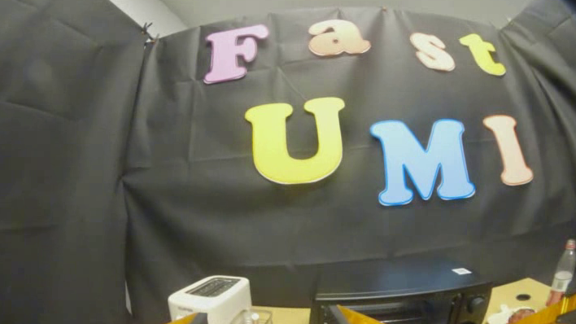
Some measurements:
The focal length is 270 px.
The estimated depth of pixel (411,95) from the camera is 92.0 cm.
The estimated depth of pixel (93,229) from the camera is 64.6 cm.
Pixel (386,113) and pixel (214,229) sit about 77.8 cm from each other.
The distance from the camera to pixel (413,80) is 94.6 cm.
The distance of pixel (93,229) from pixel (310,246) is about 72.2 cm.
